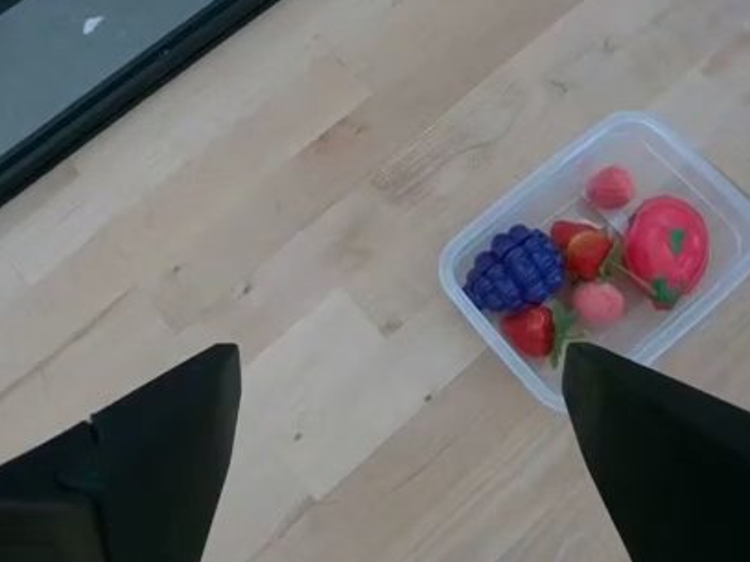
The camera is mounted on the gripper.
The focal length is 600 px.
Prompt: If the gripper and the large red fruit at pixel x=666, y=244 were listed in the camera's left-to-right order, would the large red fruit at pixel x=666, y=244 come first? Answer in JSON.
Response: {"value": "no"}

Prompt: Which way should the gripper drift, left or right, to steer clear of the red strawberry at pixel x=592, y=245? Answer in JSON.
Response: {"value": "left"}

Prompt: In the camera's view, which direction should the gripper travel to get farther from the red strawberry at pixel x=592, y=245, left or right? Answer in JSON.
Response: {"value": "left"}

